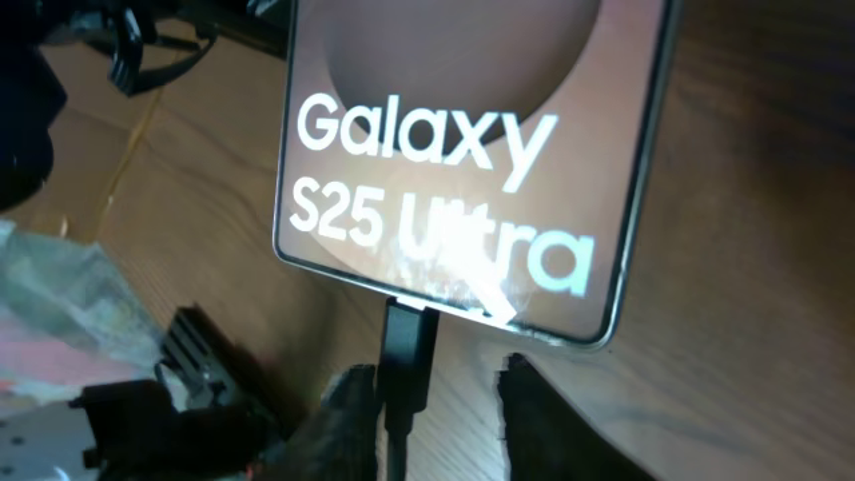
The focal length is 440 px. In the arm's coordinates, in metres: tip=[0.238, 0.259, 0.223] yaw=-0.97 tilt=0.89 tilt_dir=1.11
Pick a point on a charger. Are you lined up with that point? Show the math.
Charger: pixel (405, 350)
Where the gripper would land if it went straight down: (422, 397)
Error right in the picture ≈ 0.000 m
Error up in the picture ≈ 0.009 m
Picture right, in the arm's axes = (cos(yaw), sin(yaw)) = (cos(-0.97), sin(-0.97)) = (0.565, -0.825)
Picture up, in the arm's axes = (-sin(yaw), cos(yaw)) = (0.825, 0.565)
Move = error right * picture right + error up * picture up = 0.000 * (0.565, -0.825) + 0.009 * (0.825, 0.565) = (0.007, 0.005) m
Goal = tip + move = (0.238, 0.259) + (0.007, 0.005) = (0.245, 0.264) m
Length of the move = sqrt(0.007^2 + 0.005^2) = 0.009 m
Lined up (within 0.02 m)? 0.009 < 0.02, so yes
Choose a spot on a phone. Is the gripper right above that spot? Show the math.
Phone: pixel (460, 159)
Where the gripper would land if it went straight down: (422, 397)
Error right in the picture ≈ 0.021 m
Error up in the picture ≈ 0.041 m
Picture right, in the arm's axes = (cos(yaw), sin(yaw)) = (cos(-0.97), sin(-0.97)) = (0.565, -0.825)
Picture up, in the arm's axes = (-sin(yaw), cos(yaw)) = (0.825, 0.565)
Move = error right * picture right + error up * picture up = 0.021 * (0.565, -0.825) + 0.041 * (0.825, 0.565) = (0.046, 0.006) m
Goal = tip + move = (0.238, 0.259) + (0.046, 0.006) = (0.284, 0.265) m
Length of the move = sqrt(0.046^2 + 0.006^2) = 0.046 m
Lined up (within 0.02 m)? 0.046 >= 0.02, so no
